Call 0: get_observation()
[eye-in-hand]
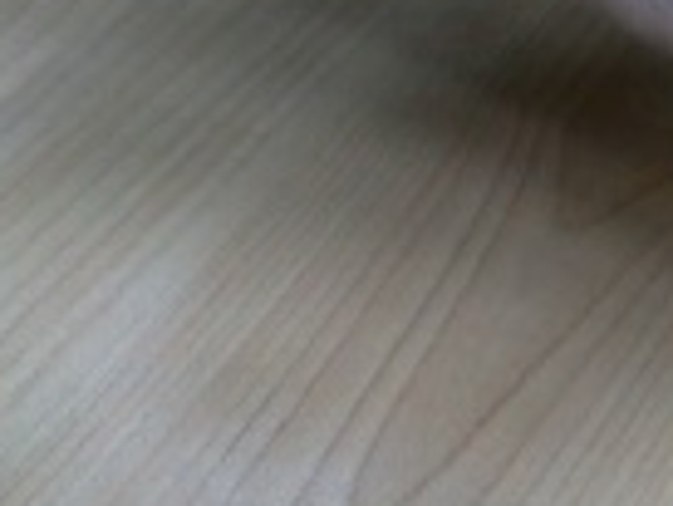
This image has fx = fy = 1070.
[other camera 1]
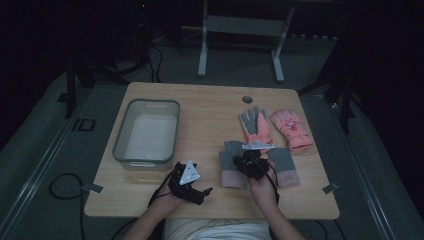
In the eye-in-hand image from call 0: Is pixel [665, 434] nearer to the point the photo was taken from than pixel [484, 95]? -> yes
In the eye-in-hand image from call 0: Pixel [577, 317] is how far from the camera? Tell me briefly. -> The distance between the lens and pixel [577, 317] is 15.0 centimeters.
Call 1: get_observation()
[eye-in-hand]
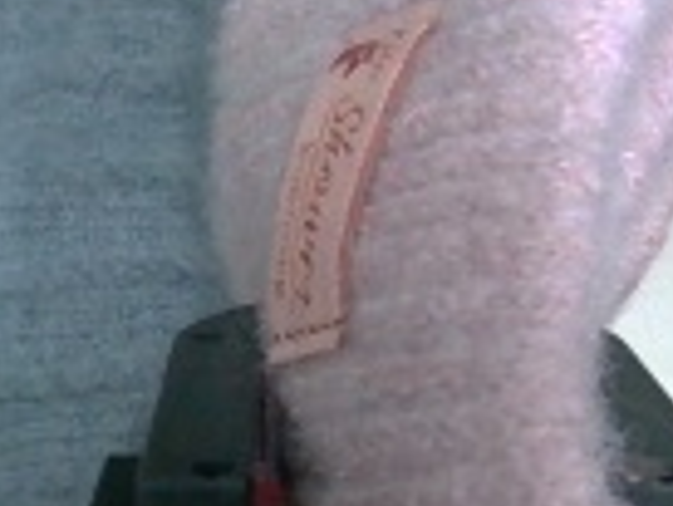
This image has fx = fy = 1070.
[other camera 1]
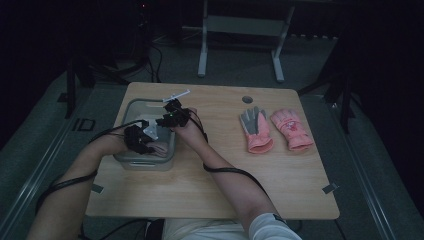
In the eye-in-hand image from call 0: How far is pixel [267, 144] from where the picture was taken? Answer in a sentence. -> The estimated depth of pixel [267, 144] from the camera is 17.7 centimeters.
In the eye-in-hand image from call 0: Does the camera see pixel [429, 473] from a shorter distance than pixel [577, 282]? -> yes
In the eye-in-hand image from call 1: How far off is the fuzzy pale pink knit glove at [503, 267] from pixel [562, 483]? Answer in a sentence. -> The vector from pixel [562, 483] to the fuzzy pale pink knit glove at [503, 267] has a length of 1.6 centimeters.
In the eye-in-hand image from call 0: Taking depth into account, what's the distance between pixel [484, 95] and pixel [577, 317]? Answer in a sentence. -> Pixel [577, 317] lies at a distance from pixel [484, 95] of about 5.0 centimeters.
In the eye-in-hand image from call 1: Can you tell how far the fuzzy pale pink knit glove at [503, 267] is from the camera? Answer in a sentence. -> The image puts the fuzzy pale pink knit glove at [503, 267] at a depth of 7.8 centimeters.
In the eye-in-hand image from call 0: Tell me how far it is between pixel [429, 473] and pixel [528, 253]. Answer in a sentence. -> Pixel [528, 253] lies at a distance from pixel [429, 473] of about 4.1 centimeters.
